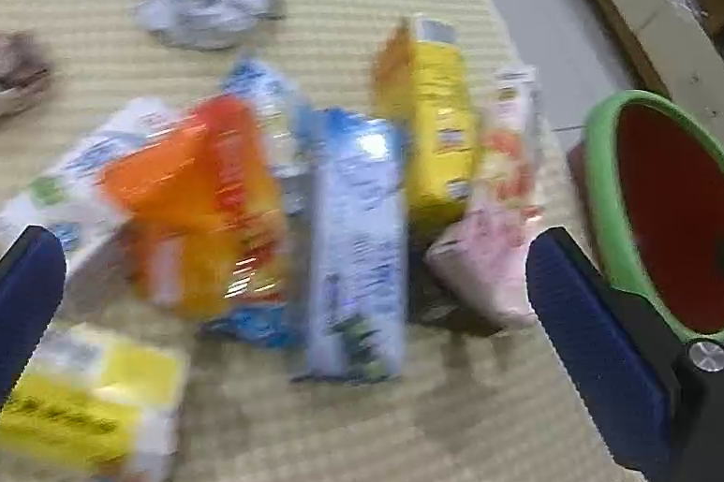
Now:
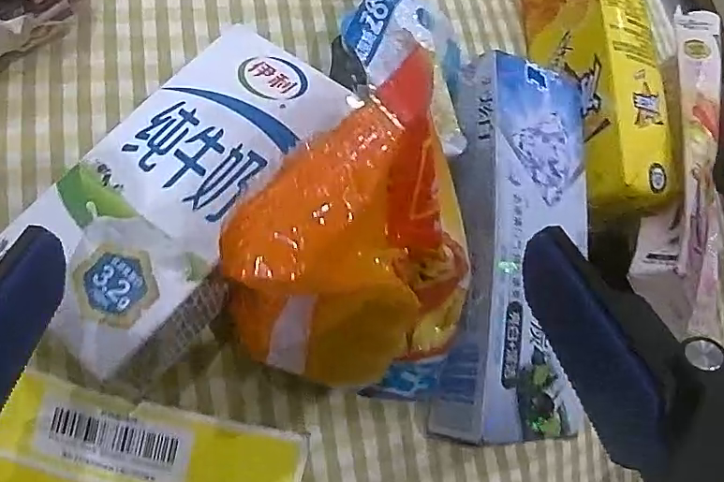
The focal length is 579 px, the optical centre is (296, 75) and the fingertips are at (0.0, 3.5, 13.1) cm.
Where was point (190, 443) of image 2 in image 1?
[108, 352]
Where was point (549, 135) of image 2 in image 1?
[368, 163]
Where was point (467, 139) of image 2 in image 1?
[308, 167]
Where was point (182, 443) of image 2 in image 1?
[102, 350]
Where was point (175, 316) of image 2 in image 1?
[95, 258]
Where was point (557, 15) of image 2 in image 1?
[394, 81]
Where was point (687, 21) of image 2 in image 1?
[506, 74]
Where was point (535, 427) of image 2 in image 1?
[361, 366]
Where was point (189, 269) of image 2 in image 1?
[104, 229]
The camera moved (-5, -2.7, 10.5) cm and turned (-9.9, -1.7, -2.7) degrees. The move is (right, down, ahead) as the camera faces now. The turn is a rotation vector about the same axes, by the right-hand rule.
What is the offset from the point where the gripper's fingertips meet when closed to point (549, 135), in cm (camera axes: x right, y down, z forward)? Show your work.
In image 1: (368, 163)
Lens distortion: too large to triangulate
Depth by eye ≈ 20.9 cm
Right of the camera ≈ 9.8 cm
Down from the camera ≈ 2.3 cm
Offset = (right, down, depth) − fingertips = (9.8, 2.3, 20.9) − (0.0, 3.5, 13.1) = (9.8, -1.2, 7.8) cm
Would the fingertips close on that exact spot? no
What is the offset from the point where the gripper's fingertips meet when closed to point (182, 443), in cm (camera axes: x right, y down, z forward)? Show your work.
In image 1: (102, 350)
Lens distortion: large, but it mostly cancels out here
Without the rotation = (102, 350) rotated by (9.9, 1.7, 2.7) degrees = (123, 226)
Shift in y = 226 − 443 = -217 px
Pixels from centre = 226 − 75 = 151 px
Depth = (focal length × move down − pixels from centre × move ahead) ÷ shift = (579 × (-2.7) − 151 × 10.5) ÷ (-217) = (-1563.3 − 1585.5) ÷ (-217) = -3148.8 ÷ (-217) = 14.5 cm
Right of the camera ≈ -3.4 cm
Down from the camera ≈ 11.0 cm
Offset = (right, down, depth) − fingertips = (-3.4, 11.0, 14.5) − (0.0, 3.5, 13.1) = (-3.4, 7.5, 1.4) cm
Would the fingertips close on that exact spot? no
